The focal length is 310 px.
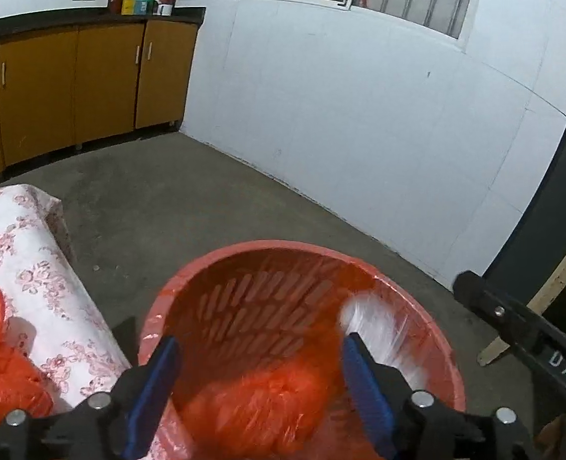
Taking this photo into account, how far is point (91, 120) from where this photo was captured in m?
1.360

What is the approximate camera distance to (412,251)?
1310 mm

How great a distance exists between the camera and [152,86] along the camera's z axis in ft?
5.113

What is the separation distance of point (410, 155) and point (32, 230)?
49.90 inches

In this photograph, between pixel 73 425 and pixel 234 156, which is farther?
pixel 234 156

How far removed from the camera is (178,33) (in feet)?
4.825

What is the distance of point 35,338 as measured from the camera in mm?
156

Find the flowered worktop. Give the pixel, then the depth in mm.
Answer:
(28, 257), 213 mm

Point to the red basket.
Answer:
(423, 317)

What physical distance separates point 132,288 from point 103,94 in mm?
1157

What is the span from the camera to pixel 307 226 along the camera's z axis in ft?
4.415

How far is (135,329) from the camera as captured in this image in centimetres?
72.2

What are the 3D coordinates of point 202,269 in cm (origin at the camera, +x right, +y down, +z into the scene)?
(-7.2, 3.4, 26.6)

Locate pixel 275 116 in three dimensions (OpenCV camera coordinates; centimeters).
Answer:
(-2.9, -58.4, 150.2)

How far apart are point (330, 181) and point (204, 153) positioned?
0.763 meters

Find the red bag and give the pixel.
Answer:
[263,408]

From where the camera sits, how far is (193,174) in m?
1.488

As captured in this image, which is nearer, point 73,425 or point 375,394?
point 73,425

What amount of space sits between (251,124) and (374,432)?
166.9 cm
